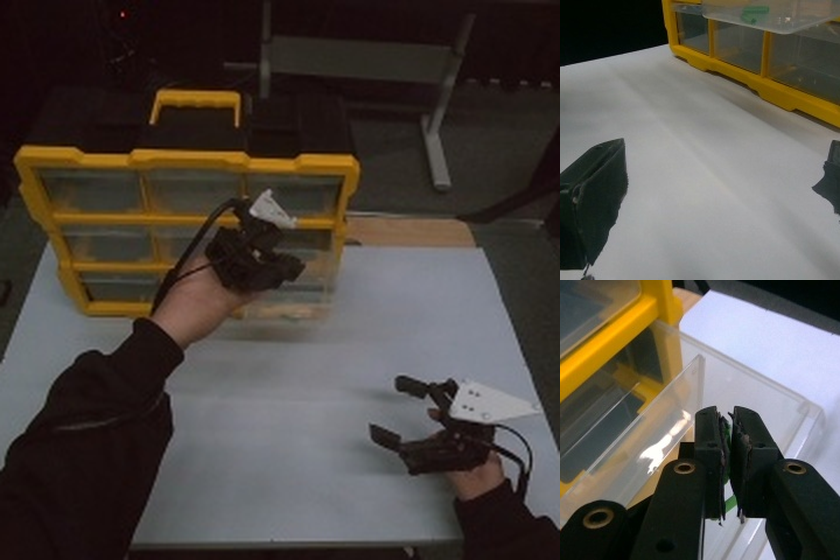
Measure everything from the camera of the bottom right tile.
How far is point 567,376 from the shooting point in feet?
0.389

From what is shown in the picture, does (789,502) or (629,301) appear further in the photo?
(629,301)

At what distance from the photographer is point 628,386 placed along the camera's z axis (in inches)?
9.08

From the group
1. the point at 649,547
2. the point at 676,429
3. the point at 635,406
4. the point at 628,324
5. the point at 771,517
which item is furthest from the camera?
the point at 635,406

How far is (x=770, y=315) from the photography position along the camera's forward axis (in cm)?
46.5

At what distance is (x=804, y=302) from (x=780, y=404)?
1.465m

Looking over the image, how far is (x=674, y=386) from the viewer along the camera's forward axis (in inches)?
5.63

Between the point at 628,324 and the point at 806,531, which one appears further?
the point at 628,324

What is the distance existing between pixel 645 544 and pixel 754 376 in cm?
11.1

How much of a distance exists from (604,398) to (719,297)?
0.371m

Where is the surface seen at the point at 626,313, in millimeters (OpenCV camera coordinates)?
(-41, -59, 140)

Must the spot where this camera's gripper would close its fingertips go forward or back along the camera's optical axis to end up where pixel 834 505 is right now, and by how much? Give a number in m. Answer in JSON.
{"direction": "back", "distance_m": 0.055}

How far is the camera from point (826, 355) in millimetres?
409

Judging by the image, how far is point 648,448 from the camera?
0.157 m

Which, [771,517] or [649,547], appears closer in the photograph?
[649,547]

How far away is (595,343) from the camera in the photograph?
0.128 metres

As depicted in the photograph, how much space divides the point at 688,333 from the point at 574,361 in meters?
0.349

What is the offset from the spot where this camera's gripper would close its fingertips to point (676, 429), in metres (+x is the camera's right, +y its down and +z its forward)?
(-0.027, -0.001, 0.066)

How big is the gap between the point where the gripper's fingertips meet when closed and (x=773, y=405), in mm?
50

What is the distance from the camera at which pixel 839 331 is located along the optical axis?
128.9cm

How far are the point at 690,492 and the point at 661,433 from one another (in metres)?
0.101

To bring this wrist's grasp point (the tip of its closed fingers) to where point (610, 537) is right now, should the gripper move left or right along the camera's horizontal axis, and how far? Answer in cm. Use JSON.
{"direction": "left", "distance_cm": 2.9}

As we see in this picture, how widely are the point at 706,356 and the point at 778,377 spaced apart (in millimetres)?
266

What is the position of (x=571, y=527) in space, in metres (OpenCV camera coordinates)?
(-0.028, 0.024, 0.055)

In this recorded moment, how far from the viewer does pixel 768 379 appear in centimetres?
13.8

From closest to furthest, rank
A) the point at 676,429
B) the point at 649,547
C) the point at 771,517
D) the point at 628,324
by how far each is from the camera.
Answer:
the point at 649,547 → the point at 771,517 → the point at 628,324 → the point at 676,429

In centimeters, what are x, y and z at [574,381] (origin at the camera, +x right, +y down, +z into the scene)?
(-6.1, -1.9, 12.3)
